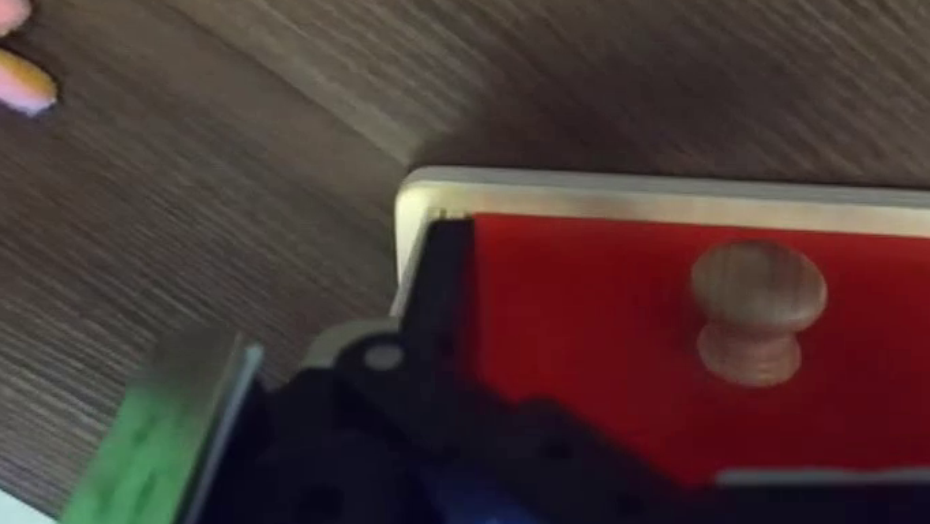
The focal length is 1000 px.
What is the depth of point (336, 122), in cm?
23.5
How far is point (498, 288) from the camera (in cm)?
19.1
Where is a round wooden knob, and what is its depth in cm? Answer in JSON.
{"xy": [756, 280], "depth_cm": 17.2}
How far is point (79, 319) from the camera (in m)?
0.264
